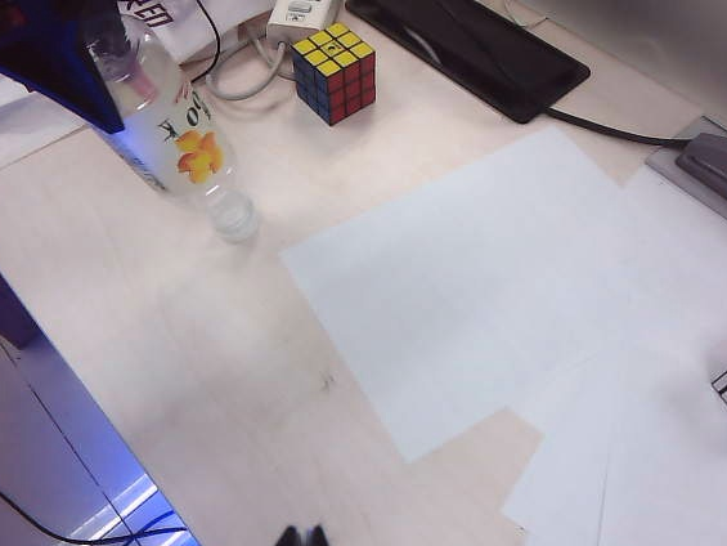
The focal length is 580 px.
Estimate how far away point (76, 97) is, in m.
0.316
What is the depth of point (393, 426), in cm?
42.6
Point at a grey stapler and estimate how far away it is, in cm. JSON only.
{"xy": [726, 164], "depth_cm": 50.6}
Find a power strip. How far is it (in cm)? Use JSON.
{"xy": [308, 22], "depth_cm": 59.2}
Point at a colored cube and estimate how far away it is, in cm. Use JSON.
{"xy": [333, 63], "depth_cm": 53.8}
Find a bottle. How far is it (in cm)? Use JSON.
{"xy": [171, 141], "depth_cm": 37.0}
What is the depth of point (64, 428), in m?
1.222
